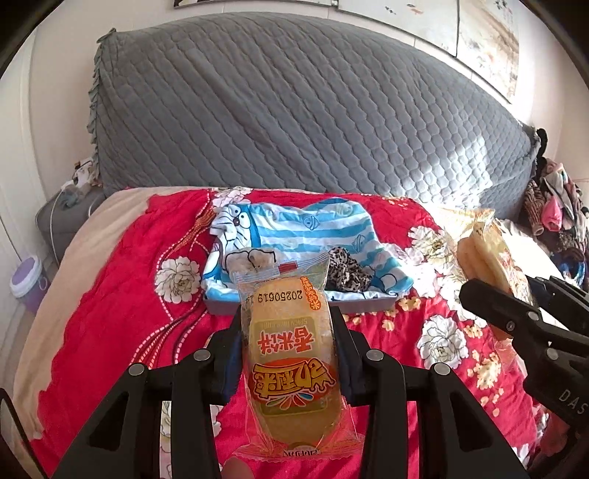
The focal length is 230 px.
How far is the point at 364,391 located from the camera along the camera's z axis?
66 mm

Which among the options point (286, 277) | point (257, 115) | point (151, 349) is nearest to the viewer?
point (286, 277)

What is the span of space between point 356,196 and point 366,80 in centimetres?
37.5

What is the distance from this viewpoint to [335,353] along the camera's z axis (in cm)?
8.8

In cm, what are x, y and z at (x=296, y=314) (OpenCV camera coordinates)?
(0.2, 2.7, 9.6)

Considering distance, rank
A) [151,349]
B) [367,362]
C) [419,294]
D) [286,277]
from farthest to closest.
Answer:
[419,294], [151,349], [286,277], [367,362]

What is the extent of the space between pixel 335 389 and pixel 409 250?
45.5cm

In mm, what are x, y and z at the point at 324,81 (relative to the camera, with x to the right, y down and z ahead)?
(95, -493, 515)

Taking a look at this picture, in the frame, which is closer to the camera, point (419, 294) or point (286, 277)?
point (286, 277)

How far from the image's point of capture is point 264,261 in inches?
14.06

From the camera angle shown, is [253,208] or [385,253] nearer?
[385,253]

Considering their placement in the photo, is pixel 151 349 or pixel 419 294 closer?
pixel 151 349

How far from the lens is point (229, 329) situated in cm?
9.7

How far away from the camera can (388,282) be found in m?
0.349

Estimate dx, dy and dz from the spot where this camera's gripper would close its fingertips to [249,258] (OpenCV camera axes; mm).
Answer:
(-69, -24, 238)

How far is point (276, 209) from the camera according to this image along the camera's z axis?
474 mm

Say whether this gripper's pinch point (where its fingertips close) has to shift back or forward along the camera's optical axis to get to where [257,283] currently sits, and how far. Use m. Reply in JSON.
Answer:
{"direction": "back", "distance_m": 0.022}

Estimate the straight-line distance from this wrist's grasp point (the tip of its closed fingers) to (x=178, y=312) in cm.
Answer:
26.5

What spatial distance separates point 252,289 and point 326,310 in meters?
0.036

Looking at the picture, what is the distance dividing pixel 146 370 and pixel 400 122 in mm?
813

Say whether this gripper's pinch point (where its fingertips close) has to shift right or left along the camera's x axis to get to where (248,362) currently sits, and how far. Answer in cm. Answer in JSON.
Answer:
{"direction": "left", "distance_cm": 1.8}

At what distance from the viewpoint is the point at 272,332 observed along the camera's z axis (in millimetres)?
91

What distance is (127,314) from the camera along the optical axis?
0.925ft

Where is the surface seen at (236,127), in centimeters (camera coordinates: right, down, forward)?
(-15.7, -35.6, 56.7)

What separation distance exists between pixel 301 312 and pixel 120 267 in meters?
0.393

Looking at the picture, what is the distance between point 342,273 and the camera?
1.156 ft

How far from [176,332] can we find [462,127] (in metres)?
1.068
